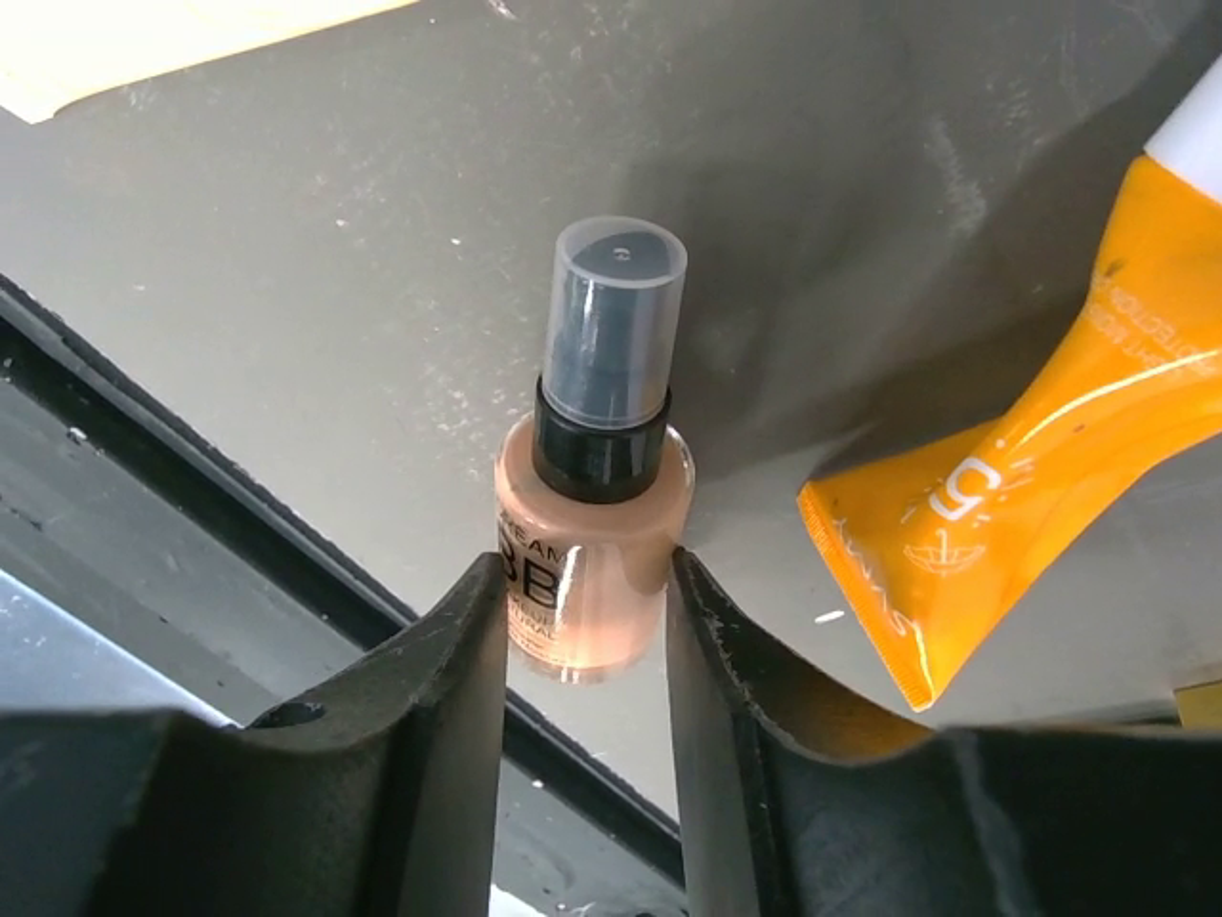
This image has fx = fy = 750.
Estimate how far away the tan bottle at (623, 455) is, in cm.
13.3
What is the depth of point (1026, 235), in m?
0.107
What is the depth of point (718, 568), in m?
0.178
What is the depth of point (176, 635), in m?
0.284
